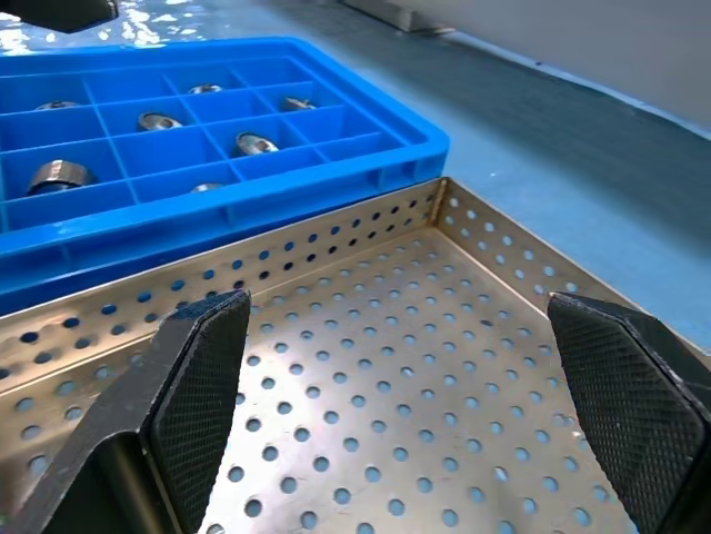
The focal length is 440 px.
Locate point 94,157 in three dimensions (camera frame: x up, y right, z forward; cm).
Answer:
(6.6, -15.5, 26.1)

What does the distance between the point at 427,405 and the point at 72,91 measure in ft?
1.07

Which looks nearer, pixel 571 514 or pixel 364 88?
pixel 571 514

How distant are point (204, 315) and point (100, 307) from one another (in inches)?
5.11

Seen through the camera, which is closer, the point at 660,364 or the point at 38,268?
the point at 660,364

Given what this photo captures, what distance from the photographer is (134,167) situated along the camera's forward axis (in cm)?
27.3

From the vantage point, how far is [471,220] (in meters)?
0.27

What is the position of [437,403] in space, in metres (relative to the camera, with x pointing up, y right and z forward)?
(-0.062, 0.039, 0.198)

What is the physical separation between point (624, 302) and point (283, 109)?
278mm

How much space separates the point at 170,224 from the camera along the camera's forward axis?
0.19 metres

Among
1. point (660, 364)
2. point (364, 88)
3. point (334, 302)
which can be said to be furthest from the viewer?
point (364, 88)

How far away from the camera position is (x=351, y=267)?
0.26 metres

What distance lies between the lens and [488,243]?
0.27 meters

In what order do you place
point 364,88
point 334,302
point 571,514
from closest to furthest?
point 571,514
point 334,302
point 364,88

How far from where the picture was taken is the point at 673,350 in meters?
0.07

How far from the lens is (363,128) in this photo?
320mm

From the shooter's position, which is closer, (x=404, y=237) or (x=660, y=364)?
(x=660, y=364)

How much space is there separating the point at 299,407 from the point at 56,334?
106mm

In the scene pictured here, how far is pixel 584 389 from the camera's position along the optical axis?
85 mm

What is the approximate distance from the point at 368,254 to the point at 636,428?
8.03 inches

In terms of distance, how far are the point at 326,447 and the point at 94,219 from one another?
13.3 centimetres

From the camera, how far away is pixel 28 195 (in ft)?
0.74

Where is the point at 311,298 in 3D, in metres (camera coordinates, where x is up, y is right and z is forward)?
(-0.017, -0.021, 0.236)
